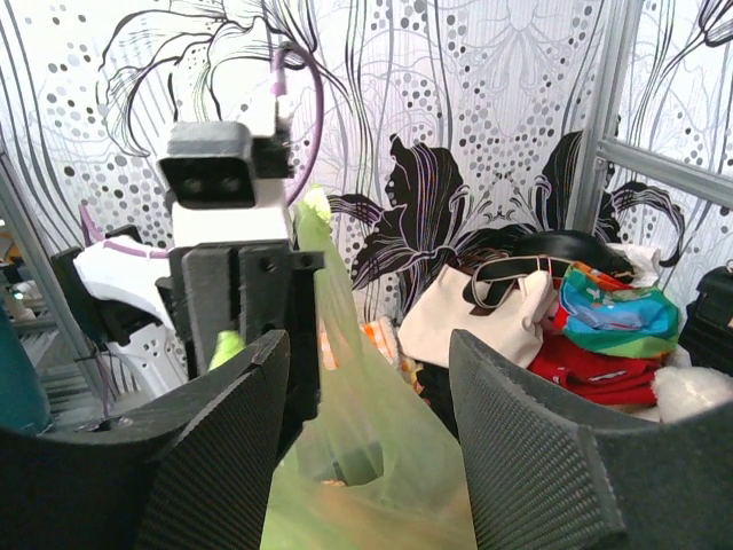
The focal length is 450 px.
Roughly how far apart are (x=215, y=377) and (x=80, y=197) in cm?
79.5

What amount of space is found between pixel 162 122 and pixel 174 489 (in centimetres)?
76.4

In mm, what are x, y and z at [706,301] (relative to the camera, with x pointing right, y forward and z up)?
(472, 614, -29)

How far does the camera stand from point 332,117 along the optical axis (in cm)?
76.1

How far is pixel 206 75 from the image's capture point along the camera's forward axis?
0.69 metres

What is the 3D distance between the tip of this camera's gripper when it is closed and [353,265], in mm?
775

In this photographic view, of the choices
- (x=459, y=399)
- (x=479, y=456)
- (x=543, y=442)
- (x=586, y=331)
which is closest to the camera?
(x=543, y=442)

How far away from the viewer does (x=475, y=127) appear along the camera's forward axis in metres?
0.82

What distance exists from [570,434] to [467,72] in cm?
81.7

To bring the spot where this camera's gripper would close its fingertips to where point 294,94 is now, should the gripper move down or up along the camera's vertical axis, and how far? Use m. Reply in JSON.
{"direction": "up", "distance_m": 0.325}

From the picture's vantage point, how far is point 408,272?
0.96 metres

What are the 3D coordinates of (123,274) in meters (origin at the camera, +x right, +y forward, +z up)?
(-0.229, 0.412, 0.006)

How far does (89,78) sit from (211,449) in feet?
2.52

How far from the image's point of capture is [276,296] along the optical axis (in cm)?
20.9

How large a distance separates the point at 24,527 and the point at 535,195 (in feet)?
3.24

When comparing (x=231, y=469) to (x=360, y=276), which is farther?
(x=360, y=276)

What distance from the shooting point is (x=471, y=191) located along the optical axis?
35.12 inches

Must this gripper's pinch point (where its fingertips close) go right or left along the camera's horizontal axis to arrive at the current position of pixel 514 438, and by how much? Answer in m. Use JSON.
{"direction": "right", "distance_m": 0.027}

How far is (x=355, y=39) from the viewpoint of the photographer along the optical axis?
706 millimetres

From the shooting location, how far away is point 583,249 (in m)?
0.80

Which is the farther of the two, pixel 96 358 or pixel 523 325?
pixel 96 358

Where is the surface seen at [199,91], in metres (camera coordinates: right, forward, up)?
(-0.265, 0.695, 0.299)

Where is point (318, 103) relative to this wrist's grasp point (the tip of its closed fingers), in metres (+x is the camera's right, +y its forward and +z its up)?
(-0.083, 0.595, 0.316)

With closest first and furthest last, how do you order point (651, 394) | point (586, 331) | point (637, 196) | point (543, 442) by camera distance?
point (543, 442)
point (651, 394)
point (586, 331)
point (637, 196)

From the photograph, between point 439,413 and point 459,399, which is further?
point 439,413

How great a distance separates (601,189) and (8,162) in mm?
1057

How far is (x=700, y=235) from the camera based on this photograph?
69.8 cm
